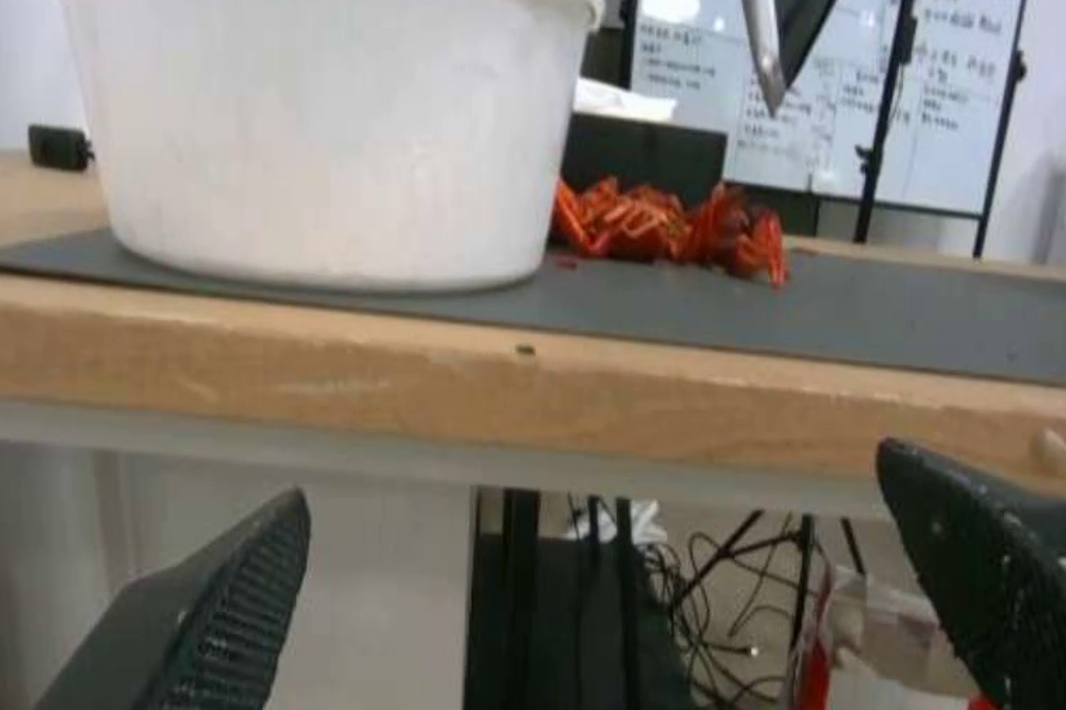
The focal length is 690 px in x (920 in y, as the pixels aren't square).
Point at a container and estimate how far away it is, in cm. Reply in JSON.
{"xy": [329, 96], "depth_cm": 21.5}
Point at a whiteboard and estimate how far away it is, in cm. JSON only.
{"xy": [688, 47], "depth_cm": 240.1}
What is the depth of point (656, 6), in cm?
236.4
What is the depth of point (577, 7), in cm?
25.7
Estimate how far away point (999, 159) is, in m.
2.57
